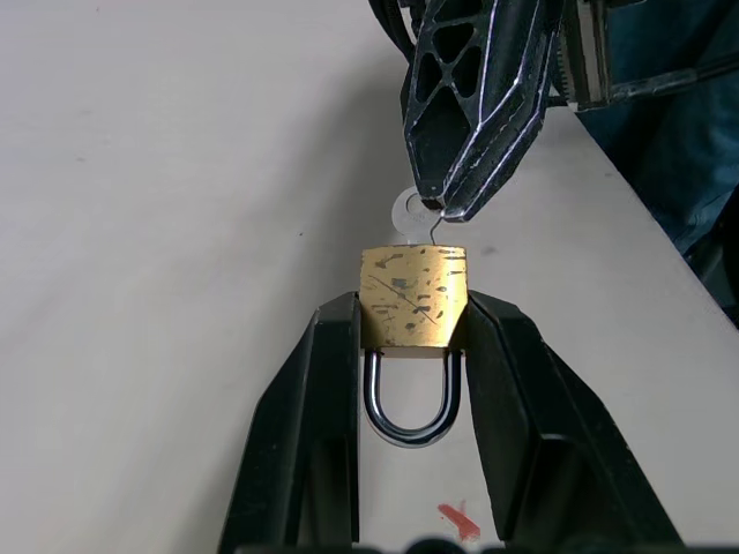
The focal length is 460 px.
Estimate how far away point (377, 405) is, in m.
0.09
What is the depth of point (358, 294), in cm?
9.6
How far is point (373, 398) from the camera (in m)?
0.09
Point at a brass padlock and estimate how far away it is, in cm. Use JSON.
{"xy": [411, 285], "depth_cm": 9.2}
